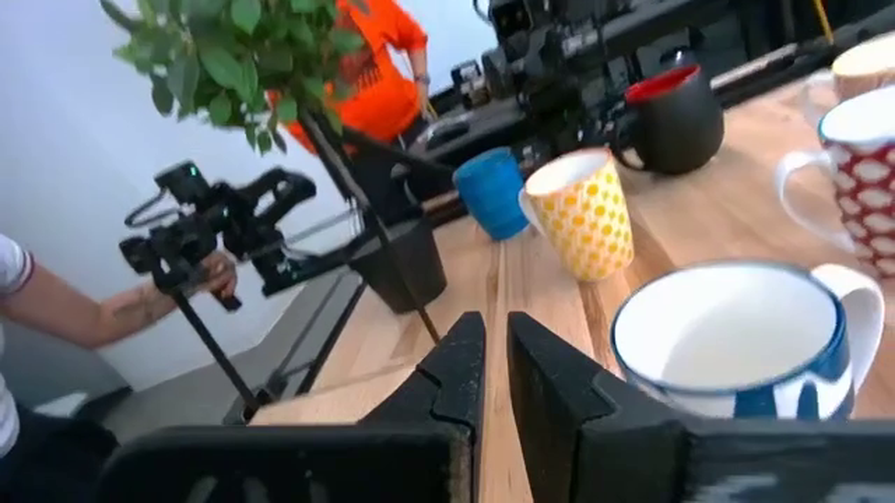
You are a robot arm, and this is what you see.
Between the red-and-white patterned mug near column 856, row 127 and the image centre, which has the smaller pixel x-coordinate, the centre or the object?
the centre

Turn this picture upside down. Is the handle near column 856, row 288 then on the right or left of the yellow-dotted mug near column 574, row 207?
left

If a robot misplaced the handle near column 856, row 288 onto the yellow-dotted mug near column 574, row 207's location, which direction in the image fixes it, right or left?
right

Relative to the handle near column 856, row 288, does the yellow-dotted mug near column 574, row 207 belong to the background or the foreground of the shot?
the background

